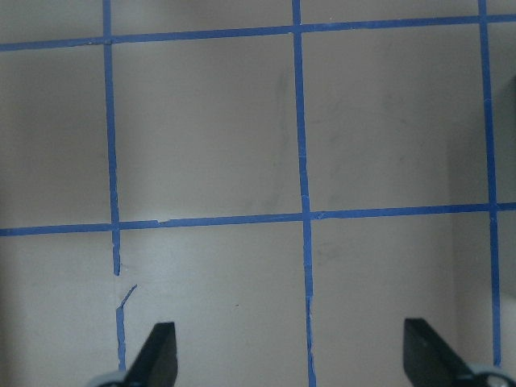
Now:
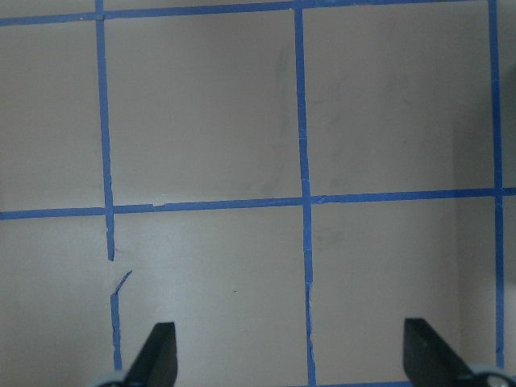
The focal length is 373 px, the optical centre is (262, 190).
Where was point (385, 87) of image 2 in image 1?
[382, 106]
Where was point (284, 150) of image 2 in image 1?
[284, 167]
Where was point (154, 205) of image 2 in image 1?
[159, 222]
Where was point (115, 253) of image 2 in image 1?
[121, 268]
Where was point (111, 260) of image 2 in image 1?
[117, 274]
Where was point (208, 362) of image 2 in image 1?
[211, 375]
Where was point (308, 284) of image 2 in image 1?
[308, 297]
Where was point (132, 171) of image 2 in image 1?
[138, 188]
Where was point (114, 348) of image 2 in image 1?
[120, 361]
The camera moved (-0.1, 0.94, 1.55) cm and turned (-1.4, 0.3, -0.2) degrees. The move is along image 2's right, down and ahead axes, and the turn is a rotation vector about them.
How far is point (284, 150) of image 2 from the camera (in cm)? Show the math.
Match in image 1: (284, 167)
Lens distortion: small
Corrected for the turn = (284, 167) rotated by (1.4, -0.3, 0.2) degrees = (282, 158)
Disparity in y = 158 - 150 = 8 px, too small to triangulate
Estimated depth: about 46.5 cm
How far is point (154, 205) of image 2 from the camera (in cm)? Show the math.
Match in image 1: (159, 222)
Lens distortion: small
Corrected for the turn = (159, 222) rotated by (1.4, -0.3, 0.2) degrees = (157, 213)
Disparity in y = 213 - 205 = 8 px, too small to triangulate
Estimated depth: about 46.8 cm
